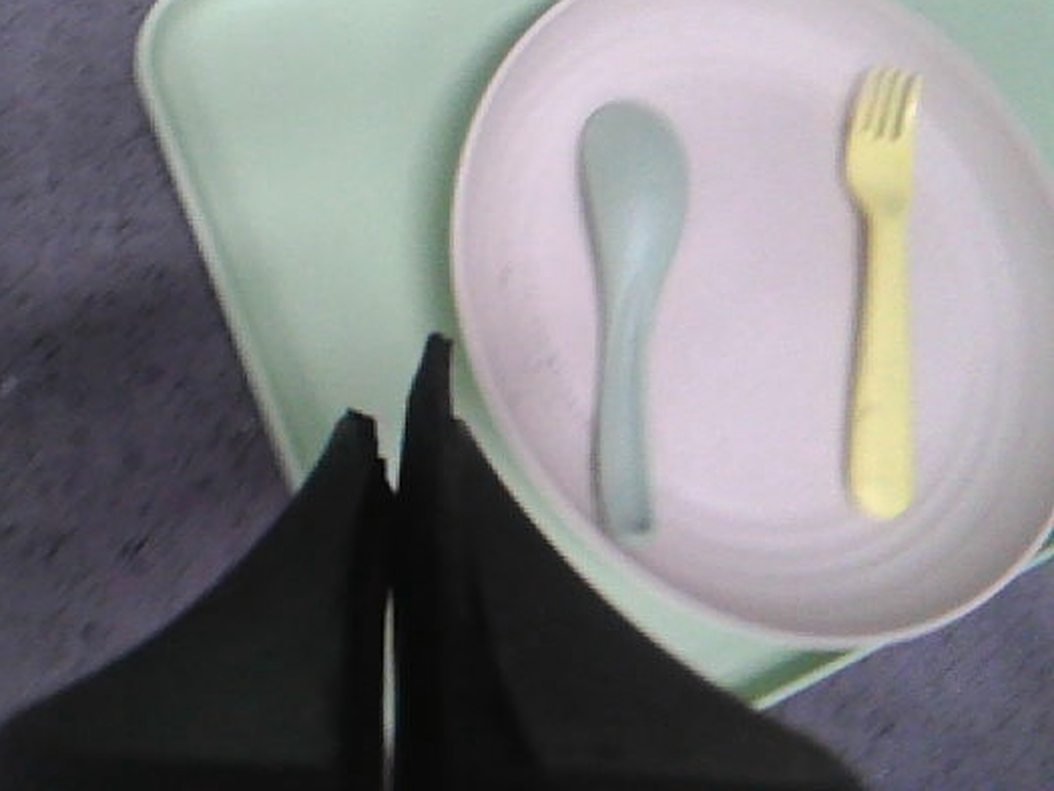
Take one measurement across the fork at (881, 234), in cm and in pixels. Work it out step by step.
Physical size ≈ 15.6 cm
Edges: (877, 516), (884, 67)
Size in the image = √((884 - 877)² + (516 - 67)²) = 449 px
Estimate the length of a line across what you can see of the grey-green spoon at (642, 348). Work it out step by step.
Physical size ≈ 13.6 cm
Edges: (631, 102), (651, 525)
Size in the image = √((651 - 631)² + (525 - 102)²) = 423 px
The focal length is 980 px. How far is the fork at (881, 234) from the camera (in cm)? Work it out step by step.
Depth = focal length · physical size / size in the image = 980 · 15.6 / 449 = 34.0 cm
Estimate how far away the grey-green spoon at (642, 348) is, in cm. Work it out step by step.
Depth = focal length · physical size / size in the image = 980 · 13.6 / 423 = 31.5 cm
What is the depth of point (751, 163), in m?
0.34
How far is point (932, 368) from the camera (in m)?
0.35
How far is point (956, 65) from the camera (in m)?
0.35
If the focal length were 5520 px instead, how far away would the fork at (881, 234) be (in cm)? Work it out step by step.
Depth = focal length · physical size / size in the image = 5520 · 15.6 / 449 = 191.8 cm
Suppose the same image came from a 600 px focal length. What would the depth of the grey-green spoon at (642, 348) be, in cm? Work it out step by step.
Depth = focal length · physical size / size in the image = 600 · 13.6 / 423 = 19.3 cm
